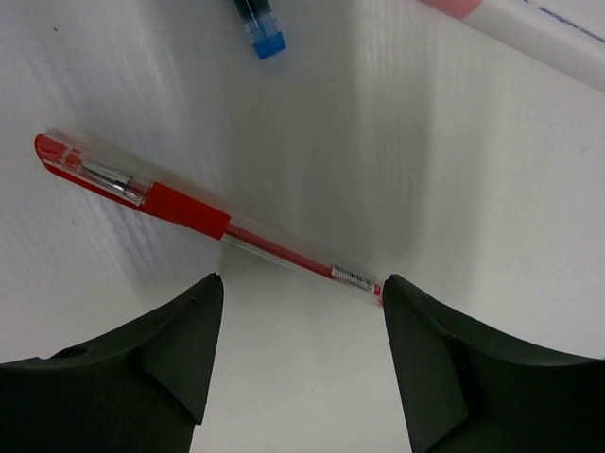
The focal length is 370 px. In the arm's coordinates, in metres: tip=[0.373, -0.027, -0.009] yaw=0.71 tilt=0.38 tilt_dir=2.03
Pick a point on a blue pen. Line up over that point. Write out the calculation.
Blue pen: at (269, 30)
Spot straight below the gripper: (300, 272)
Error right in the picture ≈ -0.008 m
Error up in the picture ≈ 0.090 m
Picture right, in the arm's axes = (cos(yaw), sin(yaw)) = (cos(0.71), sin(0.71)) = (0.758, 0.652)
Picture up, in the arm's axes = (-sin(yaw), cos(yaw)) = (-0.652, 0.758)
Move = error right · picture right + error up · picture up = -0.008 · (0.758, 0.652) + 0.090 · (-0.652, 0.758) = (-0.065, 0.063) m
New position = tip + move = (0.373, -0.027) + (-0.065, 0.063) = (0.308, 0.036) m
Distance to move = √((-0.065)² + 0.063²) = 0.091 m
Already lined up (within 0.02 m)? 0.091 ≥ 0.02, so no
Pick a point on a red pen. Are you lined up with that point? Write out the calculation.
Red pen: at (142, 193)
Spot straight below the gripper: (300, 272)
Error right in the picture ≈ -0.055 m
Error up in the picture ≈ 0.040 m
Picture right, in the arm's axes = (cos(yaw), sin(yaw)) = (cos(0.71), sin(0.71)) = (0.758, 0.652)
Picture up, in the arm's axes = (-sin(yaw), cos(yaw)) = (-0.652, 0.758)
Move = error right · picture right + error up · picture up = -0.055 · (0.758, 0.652) + 0.040 · (-0.652, 0.758) = (-0.068, -0.006) m
New position = tip + move = (0.373, -0.027) + (-0.068, -0.006) = (0.305, -0.033) m
Distance to move = √((-0.068)² + (-0.006)²) = 0.068 m
Lined up (within 0.02 m)? 0.068 ≥ 0.02, so no
